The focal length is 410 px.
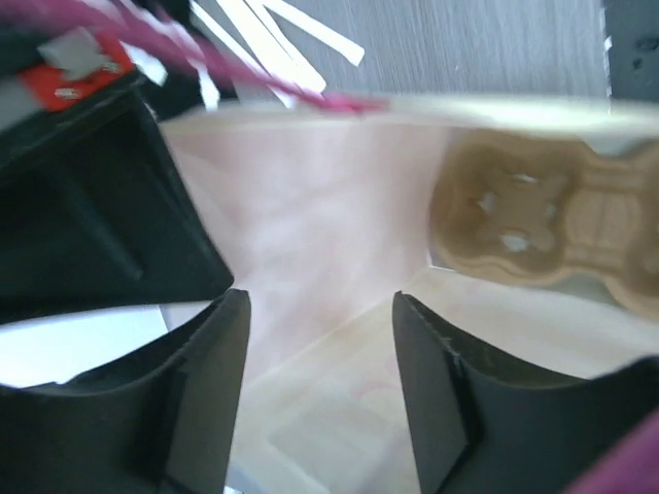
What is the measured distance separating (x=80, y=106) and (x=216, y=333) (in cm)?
5.8

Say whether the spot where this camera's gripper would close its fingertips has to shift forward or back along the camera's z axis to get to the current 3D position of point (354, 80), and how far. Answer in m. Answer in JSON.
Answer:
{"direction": "forward", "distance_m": 0.257}

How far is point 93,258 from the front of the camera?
108 mm

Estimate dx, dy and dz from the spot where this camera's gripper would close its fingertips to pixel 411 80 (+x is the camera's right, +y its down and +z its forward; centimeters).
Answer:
(7.9, -17.6, 22.8)

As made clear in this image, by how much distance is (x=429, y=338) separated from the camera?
98 mm

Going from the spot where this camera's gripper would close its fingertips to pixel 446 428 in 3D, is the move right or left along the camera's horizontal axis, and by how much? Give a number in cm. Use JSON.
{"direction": "right", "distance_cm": 2.8}

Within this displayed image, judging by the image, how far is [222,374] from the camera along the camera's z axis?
0.107 metres

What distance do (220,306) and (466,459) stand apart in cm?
7.9

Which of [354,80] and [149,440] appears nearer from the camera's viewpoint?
[149,440]

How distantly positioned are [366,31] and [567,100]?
0.191 metres

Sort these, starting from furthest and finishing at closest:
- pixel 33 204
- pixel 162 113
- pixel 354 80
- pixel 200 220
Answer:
1. pixel 162 113
2. pixel 354 80
3. pixel 200 220
4. pixel 33 204

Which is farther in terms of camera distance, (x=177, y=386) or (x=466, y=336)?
(x=466, y=336)

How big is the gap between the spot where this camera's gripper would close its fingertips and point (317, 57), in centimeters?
34.7

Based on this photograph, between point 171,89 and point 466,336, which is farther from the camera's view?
point 171,89

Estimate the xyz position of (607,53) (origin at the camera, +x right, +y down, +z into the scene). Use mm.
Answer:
(207, -147, 299)

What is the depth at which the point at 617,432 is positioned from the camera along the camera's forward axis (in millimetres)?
40

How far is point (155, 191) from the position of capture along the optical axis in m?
0.113

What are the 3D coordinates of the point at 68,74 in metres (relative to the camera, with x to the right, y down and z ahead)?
(-0.047, -0.031, 0.072)

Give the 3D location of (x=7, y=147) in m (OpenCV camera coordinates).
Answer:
(-0.057, -0.018, 0.070)

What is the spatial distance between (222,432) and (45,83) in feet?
0.295

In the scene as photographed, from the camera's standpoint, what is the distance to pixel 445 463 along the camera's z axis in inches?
3.34

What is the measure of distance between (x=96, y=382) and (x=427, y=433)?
74mm

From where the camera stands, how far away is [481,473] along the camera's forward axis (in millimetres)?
71

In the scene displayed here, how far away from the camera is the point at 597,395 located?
42 mm

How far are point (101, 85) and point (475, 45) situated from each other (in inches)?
13.44

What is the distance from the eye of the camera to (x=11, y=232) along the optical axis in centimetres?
9.1

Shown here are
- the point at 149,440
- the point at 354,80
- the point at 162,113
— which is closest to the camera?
the point at 149,440
